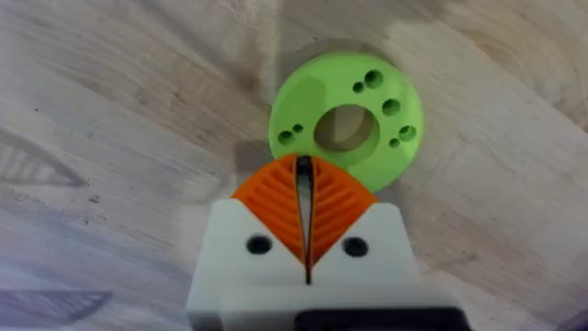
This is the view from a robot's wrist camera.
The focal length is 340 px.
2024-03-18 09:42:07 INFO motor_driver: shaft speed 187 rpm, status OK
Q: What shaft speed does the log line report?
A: 187 rpm
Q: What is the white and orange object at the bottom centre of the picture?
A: A gripper
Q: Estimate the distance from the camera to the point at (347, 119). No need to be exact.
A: 21 cm
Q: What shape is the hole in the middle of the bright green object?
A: Round
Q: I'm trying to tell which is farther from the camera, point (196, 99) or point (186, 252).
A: point (186, 252)
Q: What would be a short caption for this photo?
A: Gripper over a green ring
